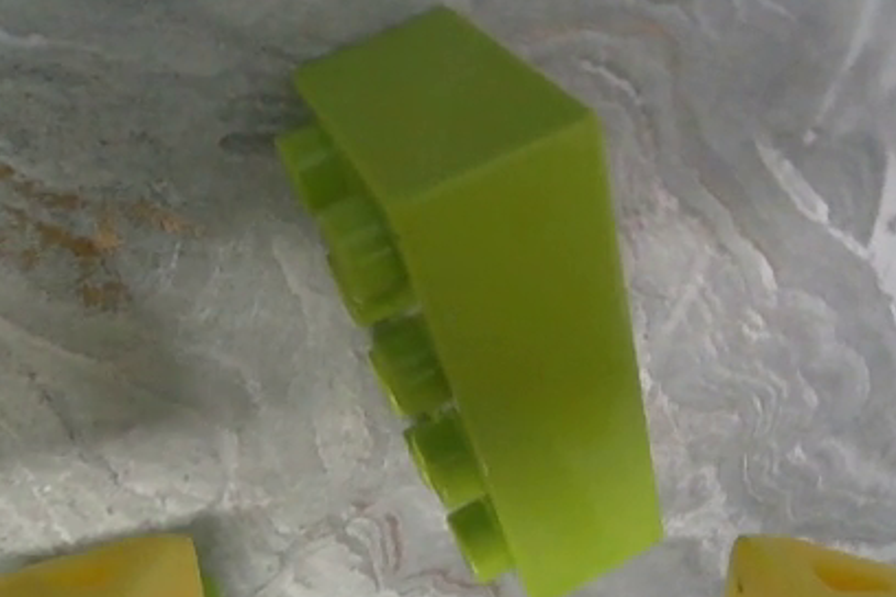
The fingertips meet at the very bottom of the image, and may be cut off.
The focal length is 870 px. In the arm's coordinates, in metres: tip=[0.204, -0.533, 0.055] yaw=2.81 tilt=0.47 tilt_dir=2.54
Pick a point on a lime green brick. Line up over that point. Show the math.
Lime green brick: pixel (484, 325)
Going straight down, the gripper lands at: (356, 400)
Gap right in the image ≈ 0.003 m
Gap up in the image ≈ 0.033 m
Image right, in the arm's axes = (cos(yaw), sin(yaw)) = (cos(2.81), sin(2.81)) = (-0.946, 0.326)
Image up, in the arm's axes = (-sin(yaw), cos(yaw)) = (-0.326, -0.946)
Move = gap right × image right + gap up × image up = 0.003 × (-0.946, 0.326) + 0.033 × (-0.326, -0.946) = (-0.014, -0.030) m
New position = tip + move = (0.204, -0.533) + (-0.014, -0.030) = (0.190, -0.563) m
Distance to move = √((-0.014)² + (-0.030)²) = 0.033 m
Already lined up (within 0.02 m)? 0.033 ≥ 0.02, so no
